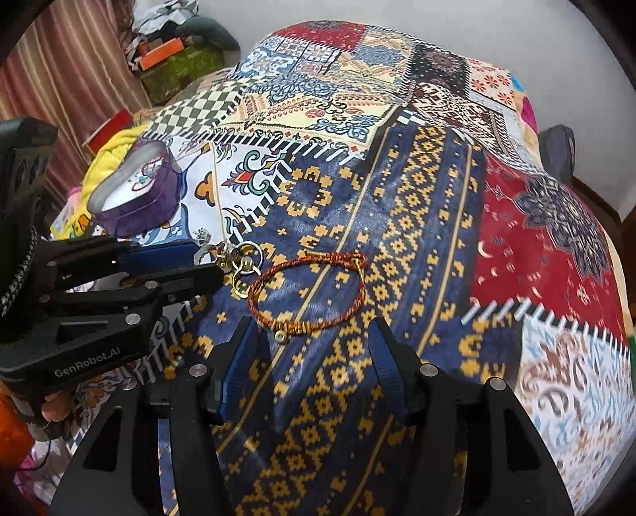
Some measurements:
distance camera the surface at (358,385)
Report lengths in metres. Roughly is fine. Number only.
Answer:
0.11
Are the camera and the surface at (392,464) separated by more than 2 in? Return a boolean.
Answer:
true
